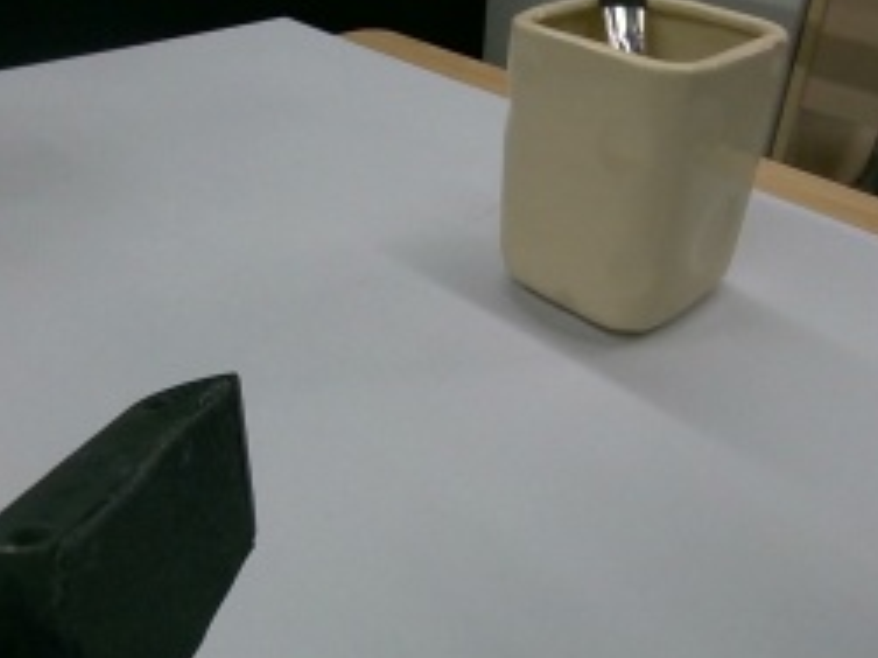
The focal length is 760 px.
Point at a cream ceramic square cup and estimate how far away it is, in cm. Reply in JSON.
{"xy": [638, 127], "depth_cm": 24.3}
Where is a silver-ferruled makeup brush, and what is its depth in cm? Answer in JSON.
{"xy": [620, 19], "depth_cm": 29.4}
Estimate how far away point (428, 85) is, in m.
0.528
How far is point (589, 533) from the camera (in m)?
0.223
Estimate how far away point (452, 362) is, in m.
0.285
